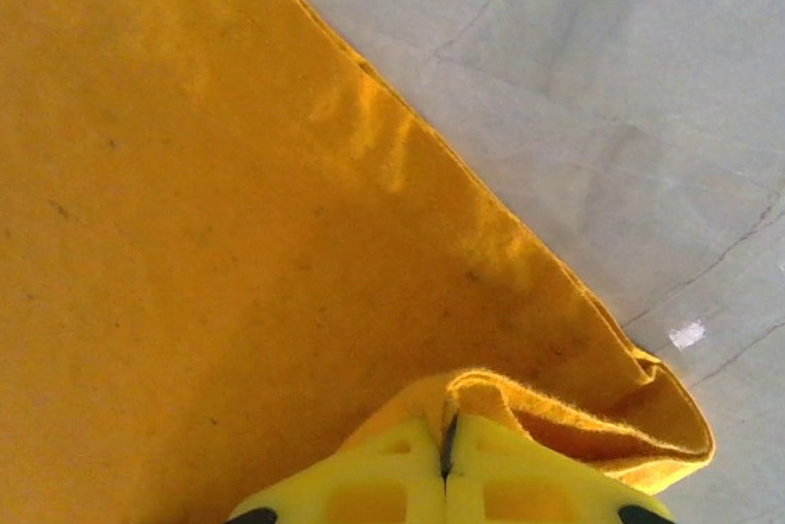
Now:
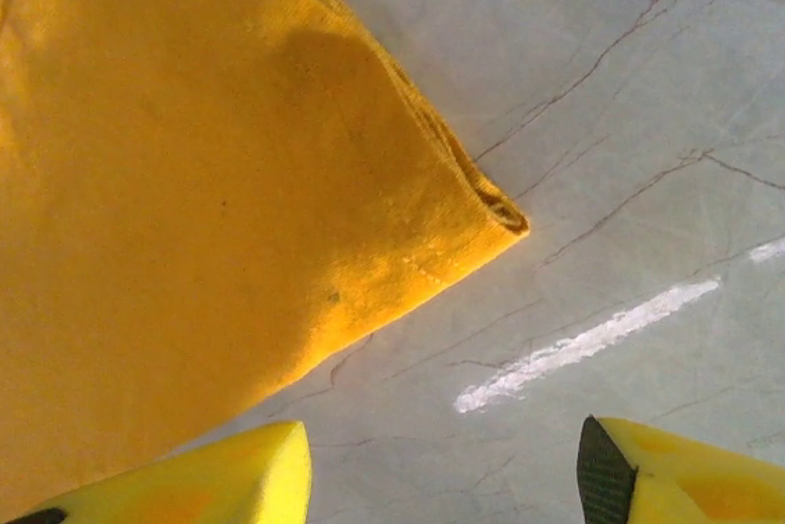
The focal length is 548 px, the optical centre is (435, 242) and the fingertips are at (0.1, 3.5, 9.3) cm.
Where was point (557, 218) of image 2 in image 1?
[691, 363]
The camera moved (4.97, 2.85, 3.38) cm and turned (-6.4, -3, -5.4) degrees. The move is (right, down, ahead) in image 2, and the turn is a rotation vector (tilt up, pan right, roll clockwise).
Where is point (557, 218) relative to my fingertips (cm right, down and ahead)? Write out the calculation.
In image 1: (691, 363)
Lens distortion: small
With the camera's turn undone = (691, 363) rotated by (6.4, 3, 5.4) degrees = (711, 327)
Disparity in x = 711 − 557 = 154 px
Pixels from centre = 711 − 435 = 276 px
Depth = (focal length × move right − pixels from centre × move ahead) ÷ disparity = (548 × 4.97 − 276 × 3.38) ÷ 154 = (2723.56 − 932.88) ÷ 154 = 1790.68 ÷ 154 = 11.6 cm
Right of the camera = (x − centre x) × depth ÷ focal length = (557 − 435) × 11.6 ÷ 548 = 2.6 cm
Down from the camera = (y − centre y) × depth ÷ focal length = (218 − 242) × 11.6 ÷ 548 = -0.5 cm
Offset = (right, down, depth) − fingertips = (2.6, -0.5, 11.6) − (0.1, 3.5, 9.3) = (2.5, -4.0, 2.3) cm
Is that point where the fingertips would close? no
